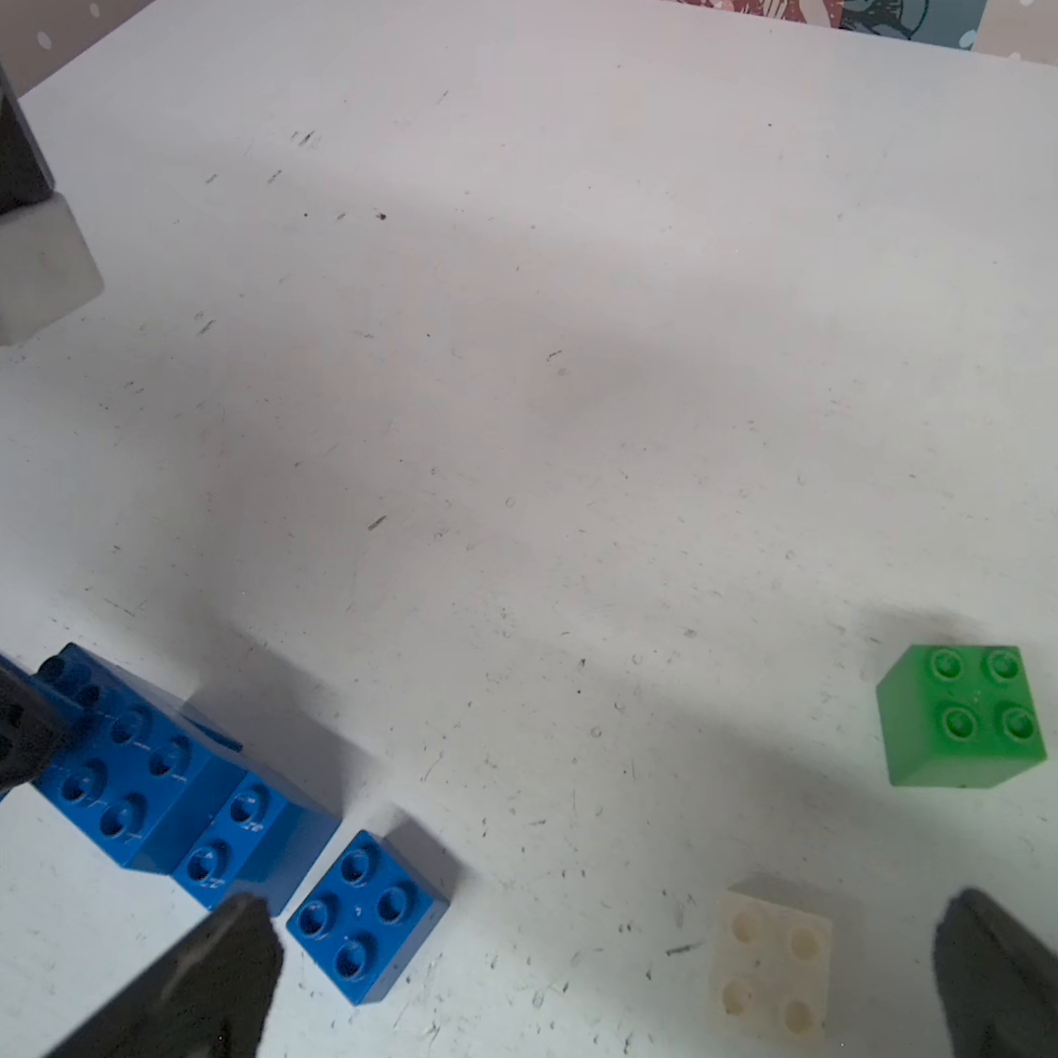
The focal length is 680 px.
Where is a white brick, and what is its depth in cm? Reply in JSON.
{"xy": [773, 978], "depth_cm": 18.2}
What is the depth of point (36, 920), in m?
0.22
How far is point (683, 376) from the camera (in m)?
0.31
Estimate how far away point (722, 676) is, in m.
0.24
